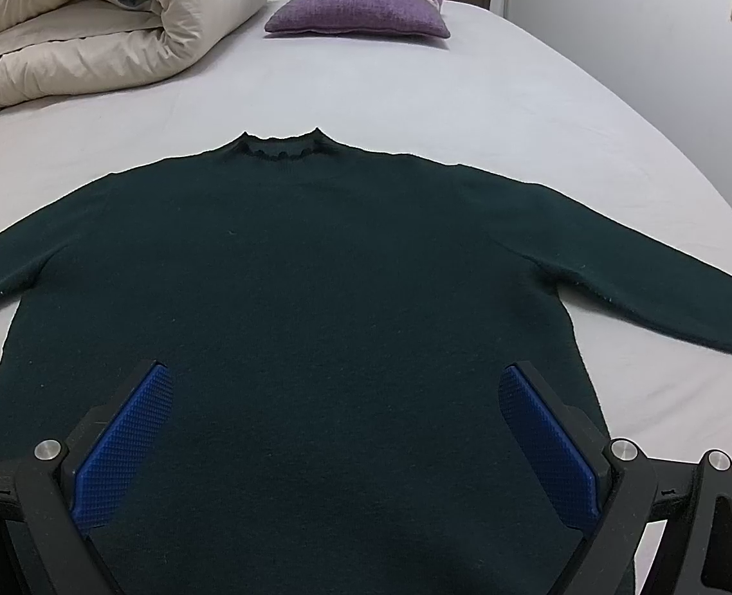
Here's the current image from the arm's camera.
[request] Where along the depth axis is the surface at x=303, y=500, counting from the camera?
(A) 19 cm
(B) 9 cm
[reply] A
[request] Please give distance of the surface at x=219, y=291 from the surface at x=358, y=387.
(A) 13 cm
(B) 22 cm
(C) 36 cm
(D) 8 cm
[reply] A
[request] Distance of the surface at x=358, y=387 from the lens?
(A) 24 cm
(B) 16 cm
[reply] A
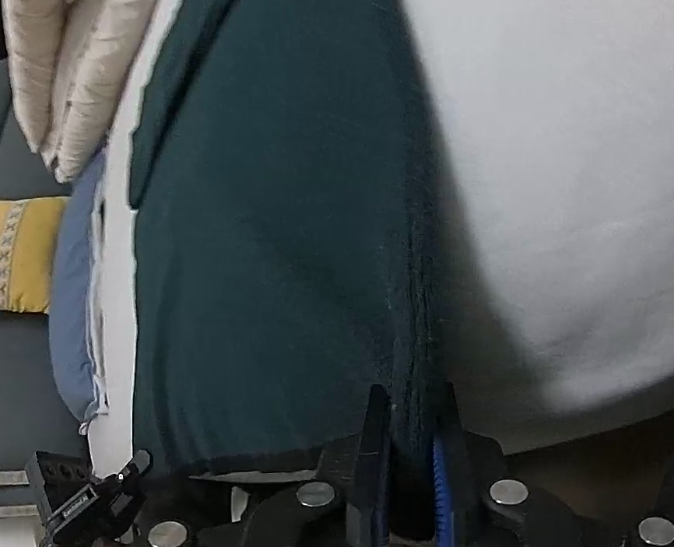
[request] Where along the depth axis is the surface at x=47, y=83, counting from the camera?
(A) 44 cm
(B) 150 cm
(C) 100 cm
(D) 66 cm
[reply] C
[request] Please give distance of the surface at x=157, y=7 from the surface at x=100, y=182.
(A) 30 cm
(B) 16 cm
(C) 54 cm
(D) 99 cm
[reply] C
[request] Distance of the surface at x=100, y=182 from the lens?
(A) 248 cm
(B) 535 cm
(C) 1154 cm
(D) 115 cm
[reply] D
